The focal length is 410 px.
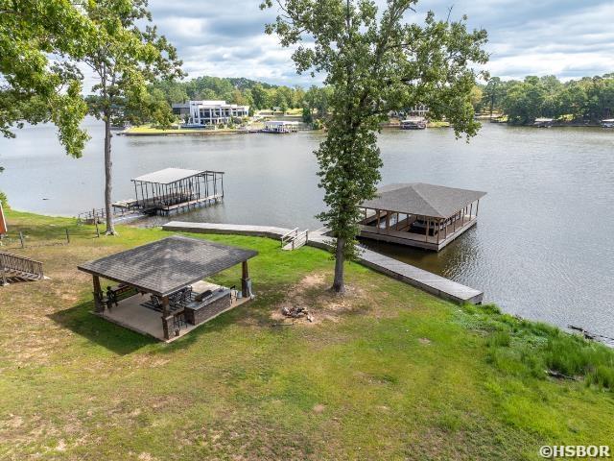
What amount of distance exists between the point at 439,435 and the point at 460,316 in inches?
311

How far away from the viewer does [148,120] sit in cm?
2736

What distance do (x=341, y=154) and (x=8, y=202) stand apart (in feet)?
142

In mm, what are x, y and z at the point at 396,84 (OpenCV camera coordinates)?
(3308, -5396, 15195)

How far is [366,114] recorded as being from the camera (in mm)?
16031

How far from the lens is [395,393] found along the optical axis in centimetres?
1115

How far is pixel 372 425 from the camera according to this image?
9.84m

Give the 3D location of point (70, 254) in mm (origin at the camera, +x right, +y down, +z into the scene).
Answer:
(-12278, 1220, 21391)

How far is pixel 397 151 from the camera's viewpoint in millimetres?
73625

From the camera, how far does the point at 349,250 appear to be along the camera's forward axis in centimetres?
1777

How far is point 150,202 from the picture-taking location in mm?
40281

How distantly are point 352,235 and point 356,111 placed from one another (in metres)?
5.01

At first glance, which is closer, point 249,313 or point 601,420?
point 601,420

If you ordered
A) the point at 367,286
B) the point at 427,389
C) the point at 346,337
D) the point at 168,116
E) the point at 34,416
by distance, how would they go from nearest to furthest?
the point at 34,416
the point at 427,389
the point at 346,337
the point at 367,286
the point at 168,116

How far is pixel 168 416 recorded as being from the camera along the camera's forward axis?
9625mm

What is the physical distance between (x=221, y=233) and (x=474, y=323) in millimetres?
17356

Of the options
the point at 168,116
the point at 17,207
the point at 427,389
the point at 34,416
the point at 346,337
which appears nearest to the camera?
the point at 34,416

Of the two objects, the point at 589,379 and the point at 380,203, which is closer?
the point at 589,379

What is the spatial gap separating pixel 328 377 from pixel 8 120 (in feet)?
71.1

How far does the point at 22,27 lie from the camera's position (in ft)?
33.3

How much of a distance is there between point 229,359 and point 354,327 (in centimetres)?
492

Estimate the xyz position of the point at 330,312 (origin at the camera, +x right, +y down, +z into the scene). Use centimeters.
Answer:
(94, 326, 1639)

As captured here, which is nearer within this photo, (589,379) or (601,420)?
(601,420)
